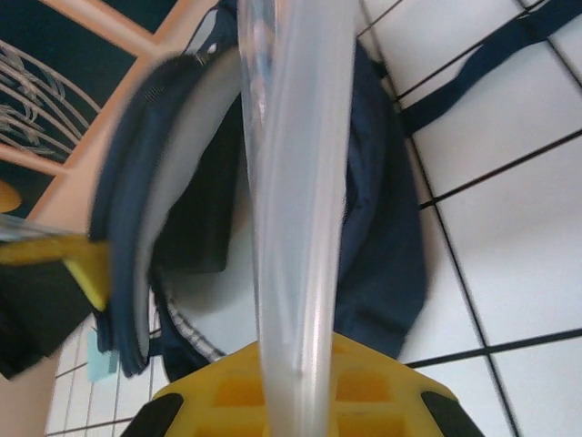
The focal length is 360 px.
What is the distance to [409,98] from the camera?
0.288 meters

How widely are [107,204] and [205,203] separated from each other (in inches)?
5.50

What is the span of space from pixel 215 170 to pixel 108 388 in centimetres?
40.3

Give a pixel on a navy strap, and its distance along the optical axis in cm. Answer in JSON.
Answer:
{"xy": [492, 49], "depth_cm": 24.3}

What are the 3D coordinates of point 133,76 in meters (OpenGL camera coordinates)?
(-0.228, 0.211, -0.517)

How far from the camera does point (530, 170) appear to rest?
0.211 m

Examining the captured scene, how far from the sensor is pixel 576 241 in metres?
0.187

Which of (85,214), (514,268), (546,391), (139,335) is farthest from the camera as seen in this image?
(85,214)

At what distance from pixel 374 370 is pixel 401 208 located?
0.186m

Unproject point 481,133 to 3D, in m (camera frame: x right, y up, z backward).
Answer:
(0.127, 0.059, -0.238)

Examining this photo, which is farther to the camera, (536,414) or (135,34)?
(135,34)

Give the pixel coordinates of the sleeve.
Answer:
(296, 181)

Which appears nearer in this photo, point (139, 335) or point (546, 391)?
point (546, 391)

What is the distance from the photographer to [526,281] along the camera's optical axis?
19.7 centimetres

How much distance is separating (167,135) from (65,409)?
66.8 centimetres

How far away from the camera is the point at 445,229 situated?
9.37 inches

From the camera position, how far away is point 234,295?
36.5 cm

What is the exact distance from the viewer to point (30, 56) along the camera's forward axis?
0.480 metres

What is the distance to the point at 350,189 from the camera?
0.223 metres
